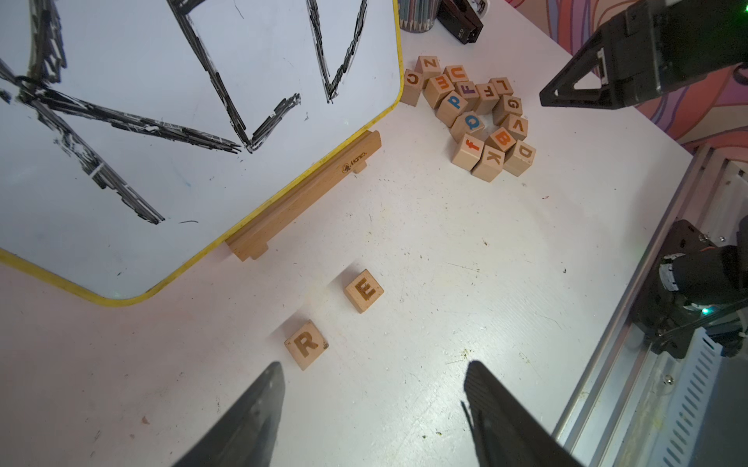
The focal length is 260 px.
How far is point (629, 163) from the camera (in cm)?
43.4
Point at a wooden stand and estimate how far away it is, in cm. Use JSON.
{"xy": [247, 242], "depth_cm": 23.7}
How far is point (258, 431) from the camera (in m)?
0.076
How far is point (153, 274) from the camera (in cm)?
21.0
